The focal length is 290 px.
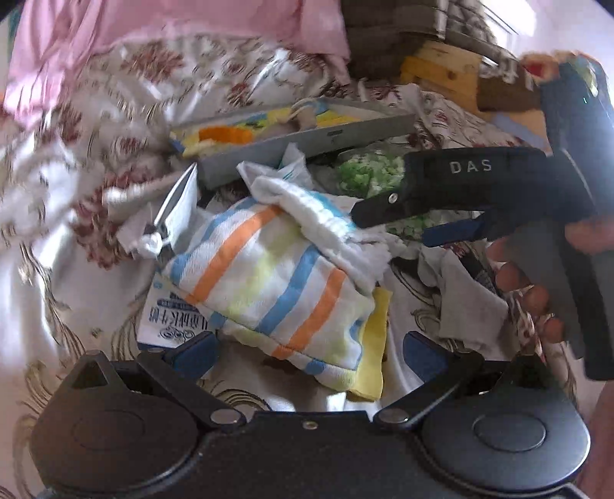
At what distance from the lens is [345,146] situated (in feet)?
1.160

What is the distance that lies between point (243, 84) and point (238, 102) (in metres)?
0.052

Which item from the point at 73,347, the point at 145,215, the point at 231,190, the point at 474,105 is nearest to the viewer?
the point at 73,347

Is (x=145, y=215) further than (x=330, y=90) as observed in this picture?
No

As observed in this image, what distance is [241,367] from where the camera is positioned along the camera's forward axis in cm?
18.4

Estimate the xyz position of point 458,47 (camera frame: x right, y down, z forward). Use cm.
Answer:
(39.1, -57.2, 51.7)

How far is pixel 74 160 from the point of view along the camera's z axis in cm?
31.6

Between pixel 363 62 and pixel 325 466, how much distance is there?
35.14 inches

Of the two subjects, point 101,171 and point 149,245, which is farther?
point 101,171

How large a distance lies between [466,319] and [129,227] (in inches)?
12.07

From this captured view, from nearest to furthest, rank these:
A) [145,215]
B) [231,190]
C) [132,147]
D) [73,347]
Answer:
[73,347] < [145,215] < [231,190] < [132,147]

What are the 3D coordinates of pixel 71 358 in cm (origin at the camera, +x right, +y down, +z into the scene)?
(-17.4, 6.9, 14.7)

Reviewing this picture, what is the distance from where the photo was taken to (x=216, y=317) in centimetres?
16.4

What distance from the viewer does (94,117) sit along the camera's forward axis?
34.9cm

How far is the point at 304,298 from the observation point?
0.185 meters

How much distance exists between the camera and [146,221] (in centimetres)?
20.4

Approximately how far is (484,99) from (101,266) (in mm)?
743

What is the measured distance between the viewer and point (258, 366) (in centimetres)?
18.5

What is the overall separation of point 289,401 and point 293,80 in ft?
2.083

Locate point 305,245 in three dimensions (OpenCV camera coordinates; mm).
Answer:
(-4, -14, 217)

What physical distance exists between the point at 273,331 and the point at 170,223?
0.102m

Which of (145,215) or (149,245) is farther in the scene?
(145,215)

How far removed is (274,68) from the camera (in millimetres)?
523
